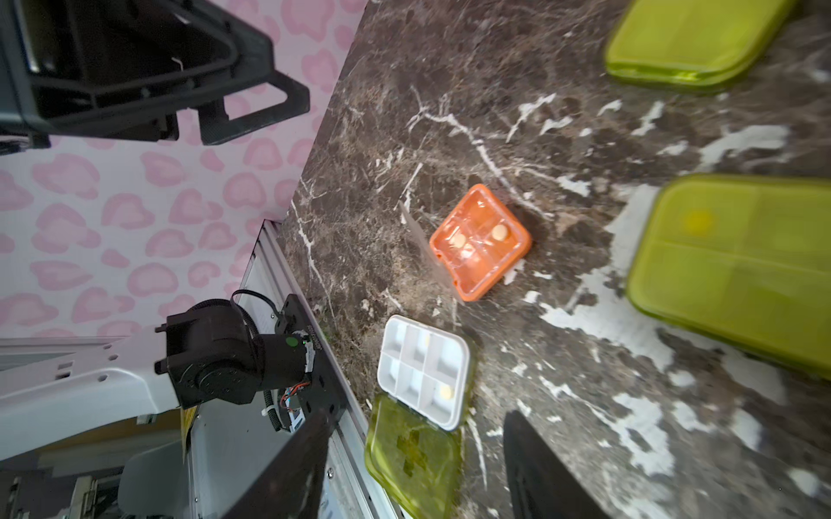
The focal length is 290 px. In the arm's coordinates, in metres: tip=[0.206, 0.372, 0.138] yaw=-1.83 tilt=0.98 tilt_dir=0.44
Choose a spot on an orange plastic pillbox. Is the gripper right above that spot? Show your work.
Orange plastic pillbox: pixel (480, 240)
Going straight down, the gripper lands at: (554, 382)
Gap right in the picture ≈ -0.042 m
Gap up in the picture ≈ 0.094 m
Picture right, in the arm's axes = (cos(yaw), sin(yaw)) = (cos(-1.83), sin(-1.83)) = (-0.256, -0.967)
Picture up, in the arm's axes = (-sin(yaw), cos(yaw)) = (0.967, -0.256)
Move = gap right × picture right + gap up × picture up = -0.042 × (-0.256, -0.967) + 0.094 × (0.967, -0.256) = (0.102, 0.017) m
New position = tip + move = (0.206, 0.372) + (0.102, 0.017) = (0.308, 0.389) m
Length of the move = √(0.102² + 0.017²) = 0.103 m
Lined up (within 0.02 m)? 0.103 ≥ 0.02, so no
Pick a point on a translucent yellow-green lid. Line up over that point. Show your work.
Translucent yellow-green lid: pixel (731, 271)
Going straight down, the gripper lands at: (554, 382)
Gap right in the picture ≈ 0.086 m
Gap up in the picture ≈ 0.054 m
Picture right, in the arm's axes = (cos(yaw), sin(yaw)) = (cos(-1.83), sin(-1.83)) = (-0.256, -0.967)
Picture up, in the arm's axes = (-sin(yaw), cos(yaw)) = (0.967, -0.256)
Move = gap right × picture right + gap up × picture up = 0.086 × (-0.256, -0.967) + 0.054 × (0.967, -0.256) = (0.030, -0.097) m
New position = tip + move = (0.206, 0.372) + (0.030, -0.097) = (0.236, 0.275) m
Length of the move = √(0.030² + (-0.097)²) = 0.102 m
Already lined up (within 0.02 m)? 0.102 ≥ 0.02, so no
